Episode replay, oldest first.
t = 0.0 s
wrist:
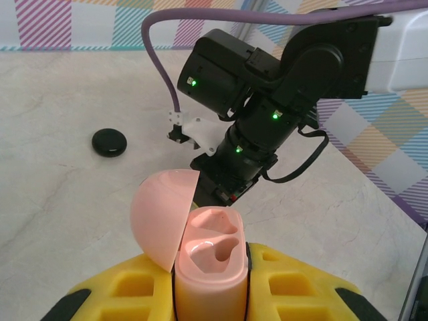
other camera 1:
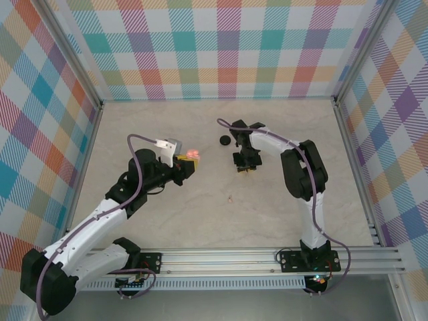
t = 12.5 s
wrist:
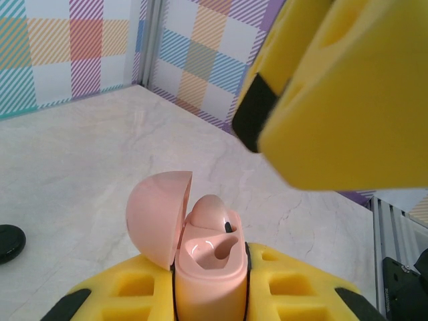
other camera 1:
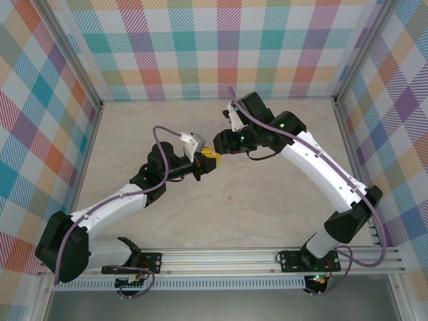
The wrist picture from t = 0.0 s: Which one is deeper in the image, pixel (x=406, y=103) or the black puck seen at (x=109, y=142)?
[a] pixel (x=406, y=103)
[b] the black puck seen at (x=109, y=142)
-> a
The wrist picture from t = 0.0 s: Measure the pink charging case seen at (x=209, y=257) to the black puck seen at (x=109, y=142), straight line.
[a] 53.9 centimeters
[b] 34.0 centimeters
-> b
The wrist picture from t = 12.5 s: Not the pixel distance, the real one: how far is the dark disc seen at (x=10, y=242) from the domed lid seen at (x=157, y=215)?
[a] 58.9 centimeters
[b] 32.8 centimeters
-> b
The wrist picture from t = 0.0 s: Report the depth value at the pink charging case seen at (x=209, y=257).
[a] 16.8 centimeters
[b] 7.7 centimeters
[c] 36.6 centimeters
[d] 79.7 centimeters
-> b
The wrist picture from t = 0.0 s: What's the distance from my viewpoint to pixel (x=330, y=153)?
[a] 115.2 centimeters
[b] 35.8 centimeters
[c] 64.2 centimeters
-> c
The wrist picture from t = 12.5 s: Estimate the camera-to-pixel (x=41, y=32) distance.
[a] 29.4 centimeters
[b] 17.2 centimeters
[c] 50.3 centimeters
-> c
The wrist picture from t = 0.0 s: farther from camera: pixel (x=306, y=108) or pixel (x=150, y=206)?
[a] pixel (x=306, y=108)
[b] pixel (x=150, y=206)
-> a
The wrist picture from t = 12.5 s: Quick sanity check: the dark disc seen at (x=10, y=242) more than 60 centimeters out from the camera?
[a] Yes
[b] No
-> b
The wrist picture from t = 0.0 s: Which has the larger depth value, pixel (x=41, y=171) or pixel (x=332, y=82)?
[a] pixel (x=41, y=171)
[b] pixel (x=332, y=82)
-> a
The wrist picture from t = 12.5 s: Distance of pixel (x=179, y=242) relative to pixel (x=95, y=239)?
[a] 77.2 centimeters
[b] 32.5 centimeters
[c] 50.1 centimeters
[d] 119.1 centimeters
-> b
